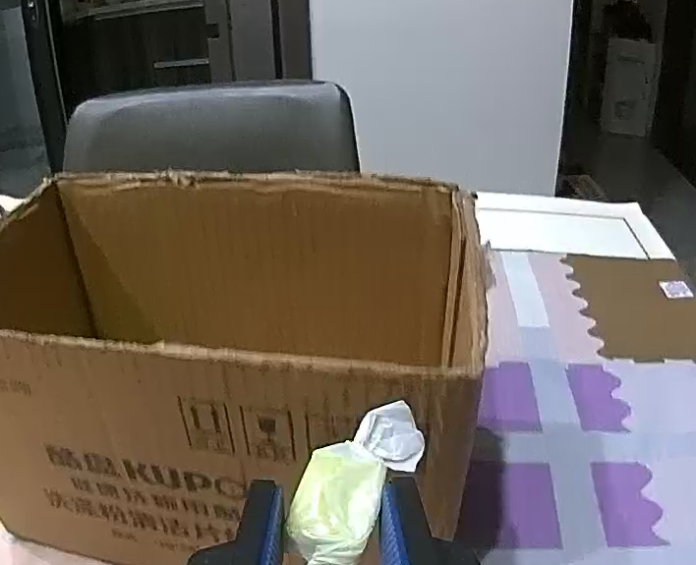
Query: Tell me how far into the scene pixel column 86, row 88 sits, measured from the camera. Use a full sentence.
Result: Looking through the camera, pixel column 86, row 88 is about 10.9 ft away.
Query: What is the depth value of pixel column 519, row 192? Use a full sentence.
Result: The camera sees pixel column 519, row 192 at a depth of 4.8 ft.
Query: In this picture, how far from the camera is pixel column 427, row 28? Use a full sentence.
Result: From where the picture was taken, pixel column 427, row 28 is about 4.2 ft away.
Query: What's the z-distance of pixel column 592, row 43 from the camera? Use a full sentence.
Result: Pixel column 592, row 43 is at a depth of 10.4 ft.
